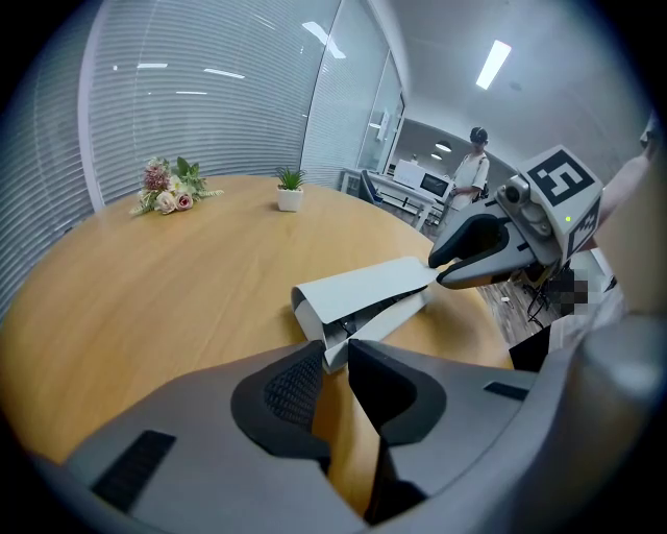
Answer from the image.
The estimated depth of the spot at pixel (341, 193) from the camera is 0.567 metres.
The estimated depth of the spot at pixel (281, 329) from the camera is 0.128 metres.
The estimated depth of the spot at pixel (274, 215) from the camera is 0.296 metres.
The estimated depth of the spot at pixel (279, 323) from the camera is 0.131 metres.
The estimated depth of the spot at pixel (397, 318) from the camera is 0.143 metres.
